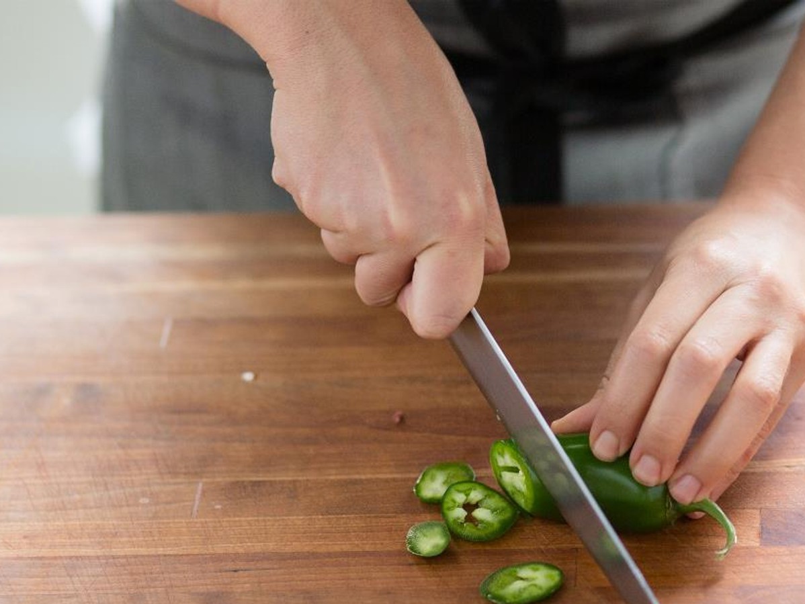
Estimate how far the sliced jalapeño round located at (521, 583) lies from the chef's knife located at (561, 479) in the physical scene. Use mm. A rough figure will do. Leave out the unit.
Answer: 44
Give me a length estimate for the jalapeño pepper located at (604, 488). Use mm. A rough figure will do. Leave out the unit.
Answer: 103
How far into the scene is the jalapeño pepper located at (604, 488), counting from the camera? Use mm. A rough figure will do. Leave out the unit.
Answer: 700
